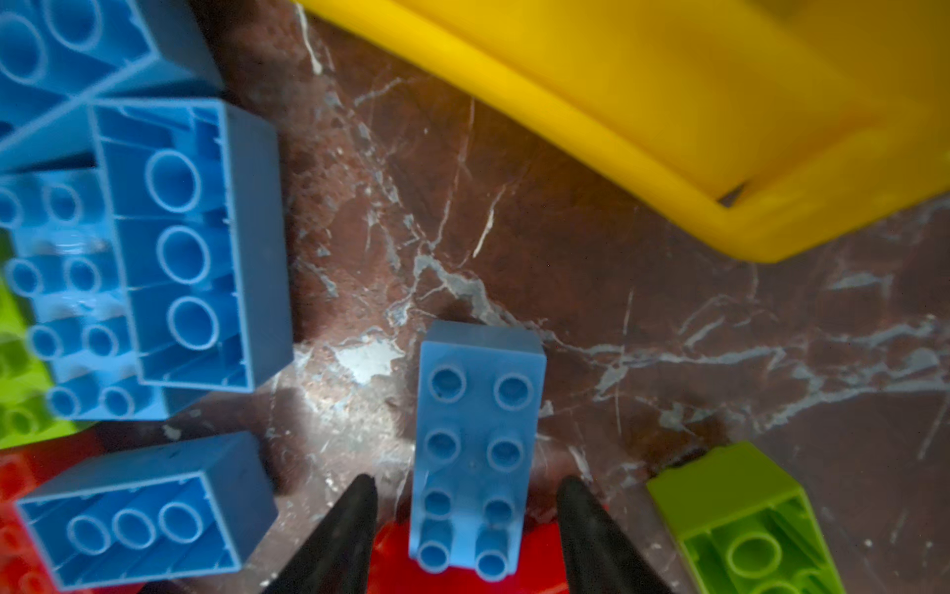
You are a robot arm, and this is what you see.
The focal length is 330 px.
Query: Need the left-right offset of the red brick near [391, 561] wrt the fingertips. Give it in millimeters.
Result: 23 millimeters to the left.
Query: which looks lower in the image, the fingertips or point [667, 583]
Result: Point [667, 583].
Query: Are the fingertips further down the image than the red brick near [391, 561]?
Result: No.
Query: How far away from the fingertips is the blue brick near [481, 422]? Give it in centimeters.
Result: 2.4 centimeters.
